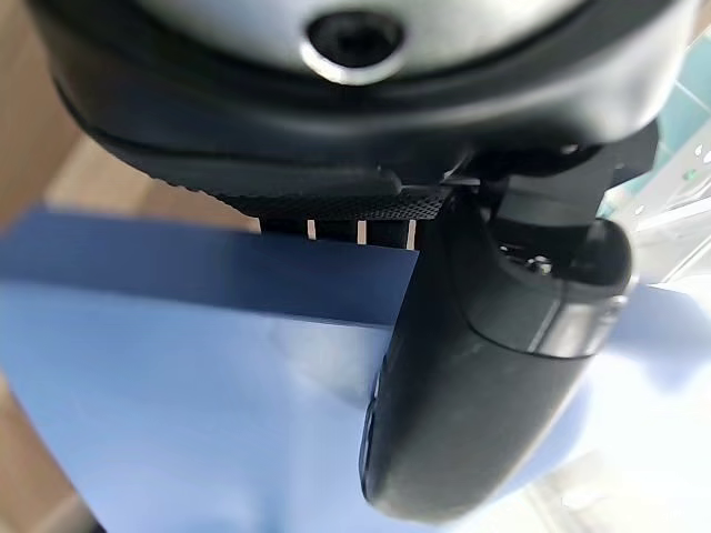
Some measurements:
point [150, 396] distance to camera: 11.8 centimetres
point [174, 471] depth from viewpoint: 15.0 centimetres
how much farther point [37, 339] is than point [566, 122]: 5.2 centimetres
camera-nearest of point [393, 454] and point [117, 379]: Point [393, 454]
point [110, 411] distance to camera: 12.2 centimetres
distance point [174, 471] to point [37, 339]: 8.6 centimetres
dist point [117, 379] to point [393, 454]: 9.5 centimetres
